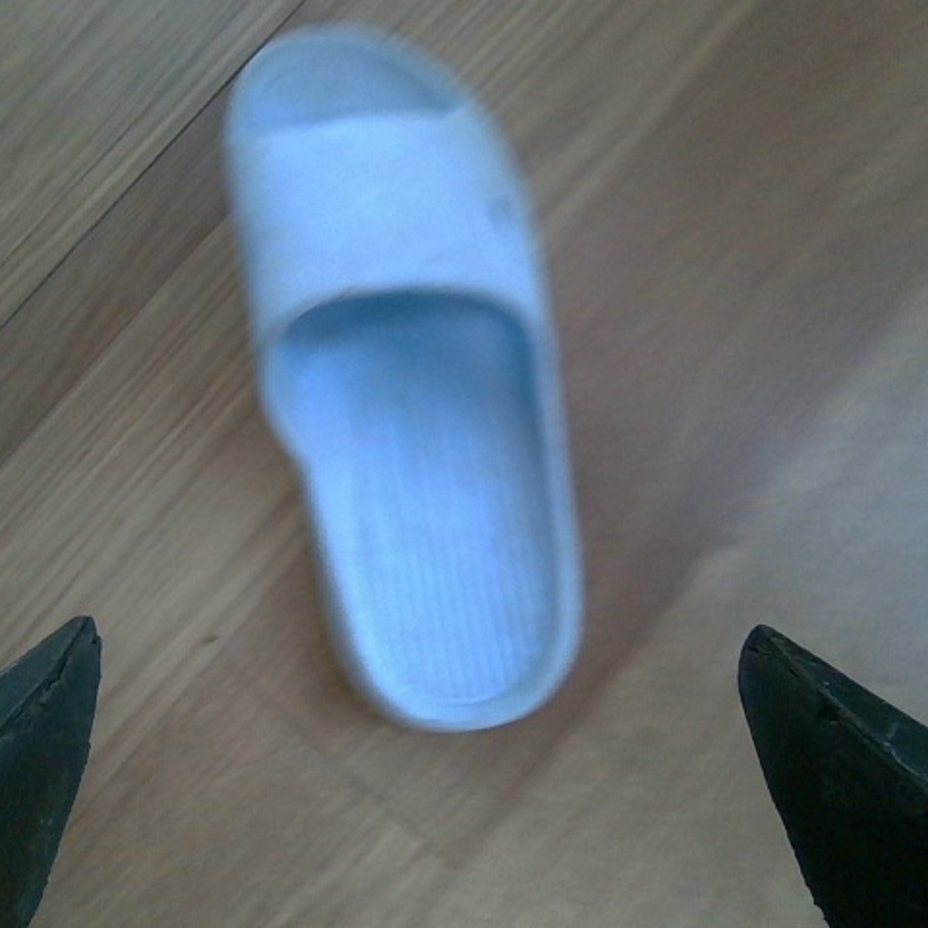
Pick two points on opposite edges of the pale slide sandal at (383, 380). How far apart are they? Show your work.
Actual size ≈ 9.5 cm
Endpoints: (261, 398), (555, 355)
Size in pixels = √((555 − 261)² + (398 − 355)²) = 297 px
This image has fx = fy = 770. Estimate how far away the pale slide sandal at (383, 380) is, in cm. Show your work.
Depth = focal length × actual size / size in pixels = 770 × 9.5 / 297 = 24.6 cm
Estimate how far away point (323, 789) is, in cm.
24.6
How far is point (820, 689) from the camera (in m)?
0.084
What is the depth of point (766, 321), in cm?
27.6
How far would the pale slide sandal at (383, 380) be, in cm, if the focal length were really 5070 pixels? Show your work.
Depth = focal length × actual size / size in pixels = 5070 × 9.5 / 297 = 162.2 cm
